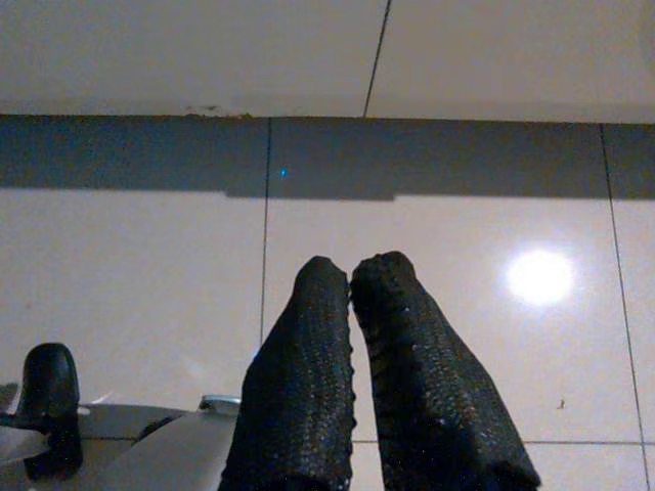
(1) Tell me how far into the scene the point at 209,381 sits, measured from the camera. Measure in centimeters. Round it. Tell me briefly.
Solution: Close to 60 centimetres.
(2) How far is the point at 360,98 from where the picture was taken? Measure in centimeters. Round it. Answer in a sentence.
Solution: The camera is 60 centimetres from the point at 360,98.
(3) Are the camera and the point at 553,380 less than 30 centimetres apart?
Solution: nope
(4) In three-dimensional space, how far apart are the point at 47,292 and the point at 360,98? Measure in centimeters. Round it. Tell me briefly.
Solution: Just about 56 centimetres.
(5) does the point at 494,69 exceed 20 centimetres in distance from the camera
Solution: yep
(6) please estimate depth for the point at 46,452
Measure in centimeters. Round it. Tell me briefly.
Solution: Looks like 56 centimetres.
